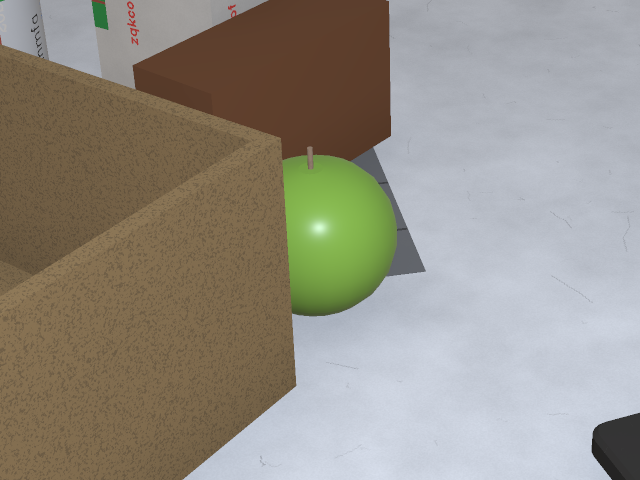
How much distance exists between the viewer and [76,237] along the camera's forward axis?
63.8 cm

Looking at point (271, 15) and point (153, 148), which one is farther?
point (271, 15)

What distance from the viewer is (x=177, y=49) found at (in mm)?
703

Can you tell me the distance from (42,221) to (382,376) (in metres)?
0.18

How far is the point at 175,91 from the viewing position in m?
0.68

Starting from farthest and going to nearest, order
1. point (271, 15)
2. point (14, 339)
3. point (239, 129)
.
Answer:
1. point (271, 15)
2. point (239, 129)
3. point (14, 339)

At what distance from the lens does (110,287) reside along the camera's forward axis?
48.2 centimetres

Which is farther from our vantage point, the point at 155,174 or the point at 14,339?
the point at 155,174

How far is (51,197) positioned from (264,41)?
0.14m

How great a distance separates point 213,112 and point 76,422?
21.7 cm

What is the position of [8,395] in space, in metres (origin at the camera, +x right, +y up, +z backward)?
(-0.102, -0.051, -0.457)

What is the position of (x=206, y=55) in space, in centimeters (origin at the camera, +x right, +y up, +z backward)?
(-5.6, 9.2, -69.5)

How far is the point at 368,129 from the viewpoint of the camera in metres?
0.77

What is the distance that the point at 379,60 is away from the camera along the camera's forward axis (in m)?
0.76

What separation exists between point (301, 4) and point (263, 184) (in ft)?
0.77

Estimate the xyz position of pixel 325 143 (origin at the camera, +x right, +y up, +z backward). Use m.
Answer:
(0.003, 0.051, -0.741)

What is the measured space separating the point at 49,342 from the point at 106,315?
2.6 cm

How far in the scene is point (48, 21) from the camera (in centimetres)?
94.6

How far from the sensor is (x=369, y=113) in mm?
764

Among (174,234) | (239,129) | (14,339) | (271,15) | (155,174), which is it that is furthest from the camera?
(271,15)

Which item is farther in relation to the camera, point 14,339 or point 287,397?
point 287,397

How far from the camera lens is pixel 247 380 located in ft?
1.86

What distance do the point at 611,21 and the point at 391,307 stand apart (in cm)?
35.1
